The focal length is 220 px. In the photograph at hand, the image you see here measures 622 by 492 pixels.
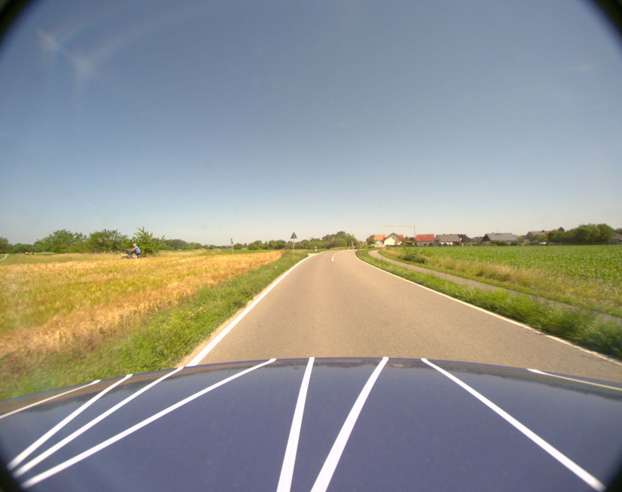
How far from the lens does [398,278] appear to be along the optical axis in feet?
36.1

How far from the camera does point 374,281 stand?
33.0ft

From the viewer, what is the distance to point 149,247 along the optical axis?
29598 millimetres

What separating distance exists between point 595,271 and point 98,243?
66.4 metres

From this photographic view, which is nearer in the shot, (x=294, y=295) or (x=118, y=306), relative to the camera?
(x=118, y=306)

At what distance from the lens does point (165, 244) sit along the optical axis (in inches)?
1307

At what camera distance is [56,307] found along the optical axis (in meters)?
6.33

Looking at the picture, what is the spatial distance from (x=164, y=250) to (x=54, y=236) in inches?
2801

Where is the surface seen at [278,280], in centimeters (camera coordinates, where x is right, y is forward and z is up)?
(-158, 1026, -150)

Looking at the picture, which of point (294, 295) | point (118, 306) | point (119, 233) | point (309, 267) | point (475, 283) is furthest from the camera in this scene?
point (119, 233)

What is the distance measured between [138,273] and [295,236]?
47.5 ft

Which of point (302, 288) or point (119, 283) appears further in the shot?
point (119, 283)

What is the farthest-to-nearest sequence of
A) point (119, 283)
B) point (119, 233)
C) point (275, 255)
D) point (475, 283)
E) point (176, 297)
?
point (119, 233) > point (275, 255) > point (475, 283) > point (119, 283) > point (176, 297)

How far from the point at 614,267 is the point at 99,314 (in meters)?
28.6

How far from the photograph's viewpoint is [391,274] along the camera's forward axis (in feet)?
40.8

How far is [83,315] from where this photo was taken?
4.86 metres

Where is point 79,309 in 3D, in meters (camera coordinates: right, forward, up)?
(-6.06, 5.68, -1.59)

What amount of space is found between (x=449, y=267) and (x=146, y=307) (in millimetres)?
16440

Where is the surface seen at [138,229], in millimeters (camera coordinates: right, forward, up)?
(-24147, 30292, 2577)

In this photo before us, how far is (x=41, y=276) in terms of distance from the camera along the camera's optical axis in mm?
10926

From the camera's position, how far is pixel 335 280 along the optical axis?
10057mm

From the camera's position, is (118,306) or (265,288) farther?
(265,288)

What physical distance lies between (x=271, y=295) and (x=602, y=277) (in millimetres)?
20098
